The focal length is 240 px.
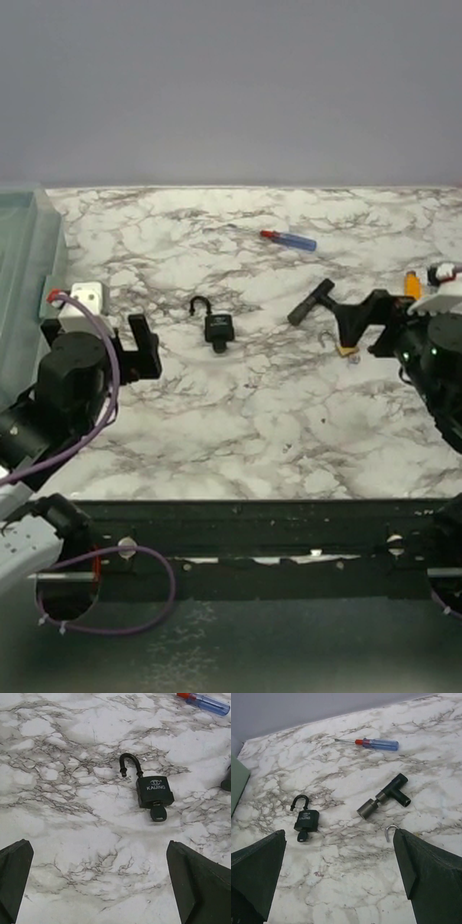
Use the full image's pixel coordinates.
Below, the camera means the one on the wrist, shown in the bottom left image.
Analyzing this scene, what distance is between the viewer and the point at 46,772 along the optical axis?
15.66 inches

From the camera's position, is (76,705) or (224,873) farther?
(76,705)

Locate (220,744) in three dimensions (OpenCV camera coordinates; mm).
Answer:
(218, -131, 504)

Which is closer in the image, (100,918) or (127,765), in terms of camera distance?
(100,918)

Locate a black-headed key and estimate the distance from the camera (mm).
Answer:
(157, 813), 387 mm

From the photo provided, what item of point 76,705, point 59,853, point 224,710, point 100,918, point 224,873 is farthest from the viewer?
point 224,710

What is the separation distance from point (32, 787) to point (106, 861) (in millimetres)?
167

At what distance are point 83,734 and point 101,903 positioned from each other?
29.4 cm

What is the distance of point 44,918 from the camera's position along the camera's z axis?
315mm

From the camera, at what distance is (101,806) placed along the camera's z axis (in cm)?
39.5

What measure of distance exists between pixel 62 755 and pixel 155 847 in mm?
221

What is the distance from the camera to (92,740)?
442 millimetres

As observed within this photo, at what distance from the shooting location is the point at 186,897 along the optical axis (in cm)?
11.9

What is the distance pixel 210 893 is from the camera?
0.296 ft

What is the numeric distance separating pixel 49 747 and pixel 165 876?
0.29m

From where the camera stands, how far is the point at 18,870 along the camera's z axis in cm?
12.7

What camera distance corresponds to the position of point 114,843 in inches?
14.78

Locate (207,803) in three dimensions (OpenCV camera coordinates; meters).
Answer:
(0.168, -0.009, 0.441)
